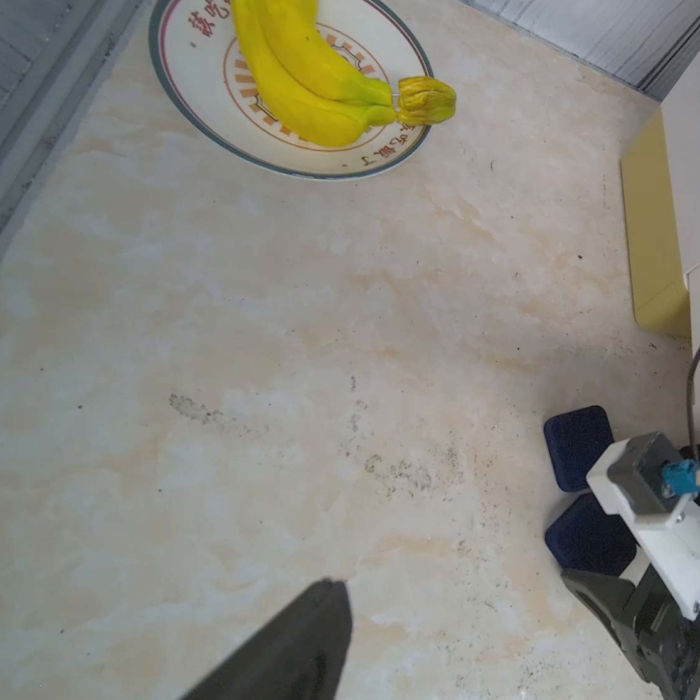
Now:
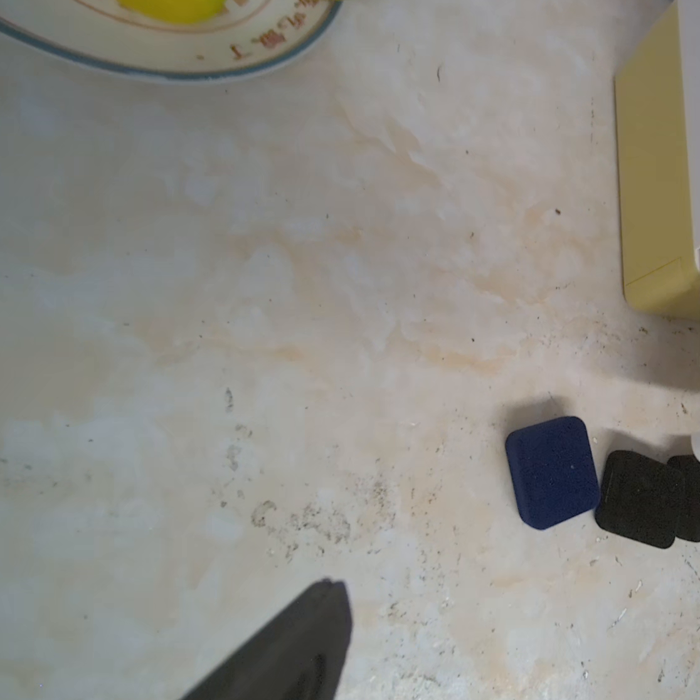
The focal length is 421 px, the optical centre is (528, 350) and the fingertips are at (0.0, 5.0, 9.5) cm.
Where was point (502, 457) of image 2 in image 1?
[541, 438]
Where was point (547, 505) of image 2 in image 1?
[578, 473]
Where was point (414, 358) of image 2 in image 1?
[476, 360]
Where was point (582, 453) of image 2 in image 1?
[604, 434]
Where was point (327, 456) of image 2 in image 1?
[415, 426]
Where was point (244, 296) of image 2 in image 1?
[363, 315]
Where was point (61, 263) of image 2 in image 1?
[258, 292]
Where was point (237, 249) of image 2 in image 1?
[360, 284]
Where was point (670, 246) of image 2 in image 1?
[664, 274]
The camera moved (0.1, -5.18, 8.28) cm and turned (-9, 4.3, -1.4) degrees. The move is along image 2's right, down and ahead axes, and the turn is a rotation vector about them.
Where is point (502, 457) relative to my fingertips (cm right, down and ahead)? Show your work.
Match in image 1: (541, 438)
Lens distortion: small
Without the rotation = (541, 438) rotated by (9, -4.3, 1.4) degrees = (508, 371)
Shift in y = 371 - 457 = -86 px
Pixels from centre = 371 - 350 = 21 px
Depth = (focal length * move down - pixels from centre * move ahead) / shift = (421 * (-5.18) - 21 * 8.28) / (-86) = (-2180.78 - 173.88) / (-86) = -2354.66 / (-86) = 27.4 cm
Right of the camera: about -1.7 cm
Down from the camera: about 6.5 cm
Offset = (right, down, depth) - fingertips = (-1.7, 6.5, 27.4) - (0.0, 5.0, 9.5) = (-1.7, 1.5, 17.9) cm
Is that point where the fingertips would close? no
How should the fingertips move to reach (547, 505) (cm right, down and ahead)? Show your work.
Match in image 1: (578, 473)
Lens distortion: small
Without the rotation = (578, 473) rotated by (9, -4.3, 1.4) degrees = (543, 404)
Shift in y = 404 - 505 = -101 px
Pixels from centre = 404 - 350 = 54 px
Depth = (focal length * move down - pixels from centre * move ahead) / shift = (421 * (-5.18) - 54 * 8.28) / (-101) = (-2180.78 - 447.12) / (-101) = -2627.9 / (-101) = 26.0 cm
Right of the camera: about 1.2 cm
Down from the camera: about 8.9 cm
Offset = (right, down, depth) - fingertips = (1.2, 8.9, 26.0) - (0.0, 5.0, 9.5) = (1.2, 3.9, 16.5) cm
Is that point where the fingertips would close? no
